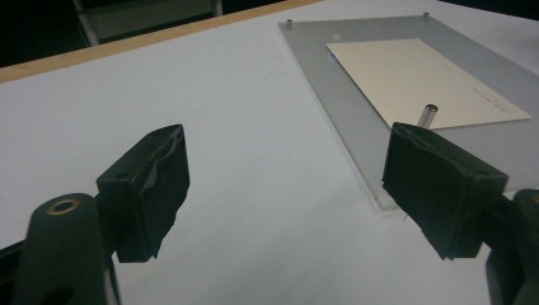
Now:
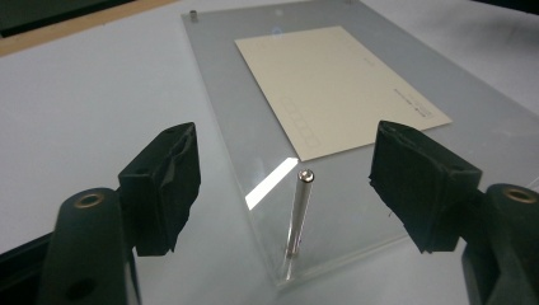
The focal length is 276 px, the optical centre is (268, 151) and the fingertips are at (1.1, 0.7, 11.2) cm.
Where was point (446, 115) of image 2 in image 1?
[525, 111]
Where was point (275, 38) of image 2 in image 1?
[361, 45]
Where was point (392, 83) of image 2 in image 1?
[470, 84]
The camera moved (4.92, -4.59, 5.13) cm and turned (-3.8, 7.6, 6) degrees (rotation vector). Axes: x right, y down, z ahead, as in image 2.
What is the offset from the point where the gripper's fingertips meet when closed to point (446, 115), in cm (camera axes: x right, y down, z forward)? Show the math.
In image 1: (525, 111)
Lens distortion: small
Without the rotation = (525, 111) rotated by (3.8, -7.6, -6) degrees = (461, 75)
Parallax in y = 75 - 115 = -40 px
Pixels from centre = 75 - 151 = -76 px
Depth = (focal length × move down - pixels from centre × move ahead) / parallax = (276 × (-4.59) - (-76) × 5.13) / (-40) = (-1266.84 - (-389.88)) / (-40) = -876.96 / (-40) = 21.9 cm
Right of the camera ≈ 14.3 cm
Down from the camera ≈ -3.0 cm
Offset = (right, down, depth) - fingertips = (14.3, -3.0, 21.9) - (1.1, 0.7, 11.2) = (13.2, -3.7, 10.7) cm
If I closed now, would that point be between the fingertips? no
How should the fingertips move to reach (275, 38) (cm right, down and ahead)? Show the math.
In image 1: (361, 45)
Lens distortion: small
Without the rotation = (361, 45) rotated by (3.8, -7.6, -6) degrees = (312, 20)
Parallax in x = 312 - 275 = 37 px
Pixels from centre = 312 - 268 = 44 px
Depth = (focal length × move right - pixels from centre × move ahead) / parallax = (276 × 4.92 - 44 × 5.13) / 37 = (1357.92 - 225.72) / 37 = 1132.2 / 37 = 30.6 cm
Right of the camera = (x - centre x) × depth / focal length = (275 - 268) × 30.6 / 276 = 0.8 cm
Down from the camera = (y - centre y) × depth / focal length = (38 - 151) × 30.6 / 276 = -12.5 cm
Offset = (right, down, depth) - fingertips = (0.8, -12.5, 30.6) - (1.1, 0.7, 11.2) = (-0.3, -13.2, 19.4) cm
If I closed now, would that point be between the fingertips? no
